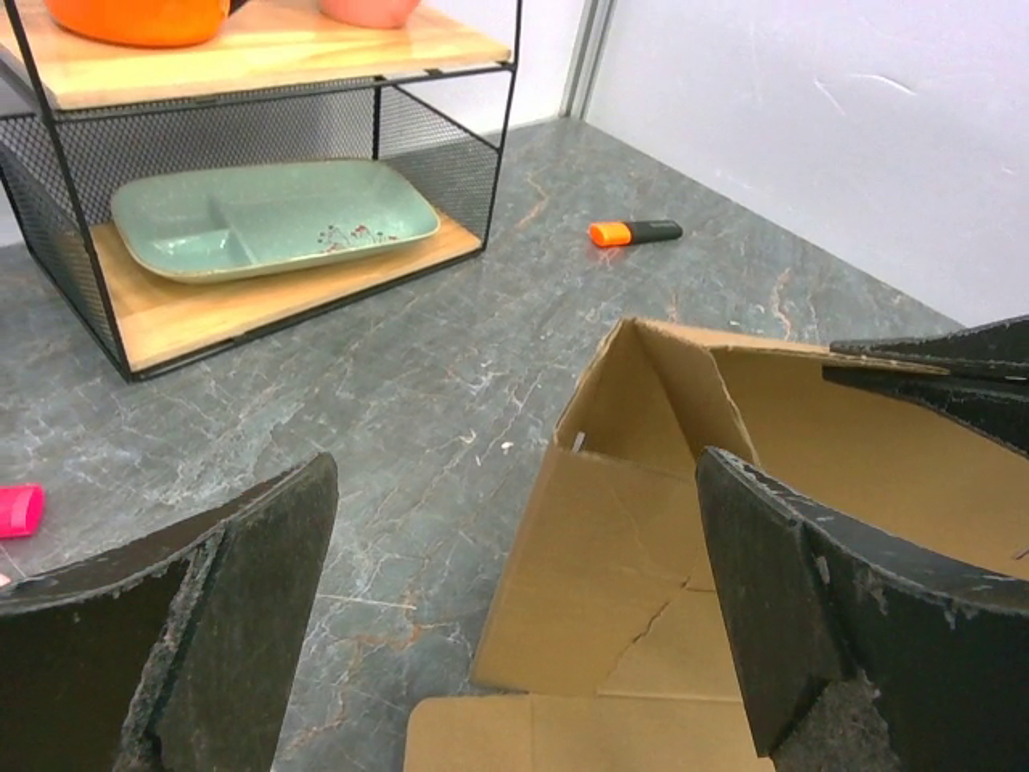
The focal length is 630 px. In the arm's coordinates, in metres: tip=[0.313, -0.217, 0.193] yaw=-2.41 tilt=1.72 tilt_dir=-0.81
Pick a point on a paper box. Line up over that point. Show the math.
Paper box: pixel (605, 628)
Going straight down, the gripper lands at: (449, 744)
Error right in the image ~ 0.054 m
Error up in the image ~ 0.023 m
Image right, in the arm's axes = (cos(yaw), sin(yaw)) = (cos(-2.41), sin(-2.41)) = (-0.744, -0.668)
Image up, in the arm's axes = (-sin(yaw), cos(yaw)) = (0.668, -0.744)
Move = error right * image right + error up * image up = 0.054 * (-0.744, -0.668) + 0.023 * (0.668, -0.744) = (-0.025, -0.053) m
New position = tip + move = (0.313, -0.217) + (-0.025, -0.053) = (0.288, -0.270) m
Distance to move = sqrt((-0.025)**2 + (-0.053)**2) = 0.059 m
Lined up before the move (within 0.02 m)? 0.059 >= 0.02, so no
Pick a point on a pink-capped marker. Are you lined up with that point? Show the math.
Pink-capped marker: pixel (23, 499)
Going straight down, the gripper lands at: (449, 744)
Error right in the image ~ -0.210 m
Error up in the image ~ 0.085 m
Image right, in the arm's axes = (cos(yaw), sin(yaw)) = (cos(-2.41), sin(-2.41)) = (-0.744, -0.668)
Image up, in the arm's axes = (-sin(yaw), cos(yaw)) = (0.668, -0.744)
Move = error right * image right + error up * image up = -0.210 * (-0.744, -0.668) + 0.085 * (0.668, -0.744) = (0.213, 0.077) m
New position = tip + move = (0.313, -0.217) + (0.213, 0.077) = (0.526, -0.140) m
Distance to move = sqrt(0.213**2 + 0.077**2) = 0.226 m
Lined up (within 0.02 m)? 0.226 >= 0.02, so no
